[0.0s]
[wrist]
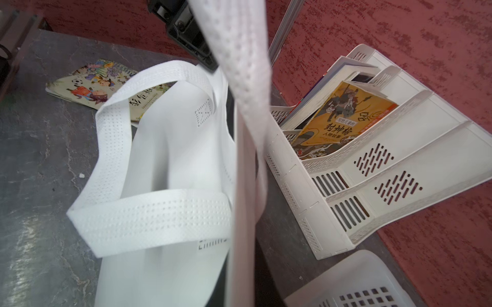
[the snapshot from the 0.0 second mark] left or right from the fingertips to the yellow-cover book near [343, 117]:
Right.
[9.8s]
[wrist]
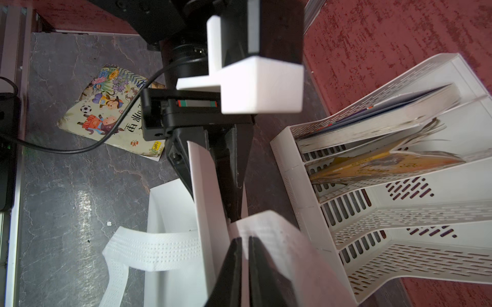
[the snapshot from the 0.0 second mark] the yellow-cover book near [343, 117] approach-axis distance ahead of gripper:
11 inches.
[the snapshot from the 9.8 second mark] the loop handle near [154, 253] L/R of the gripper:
Left.
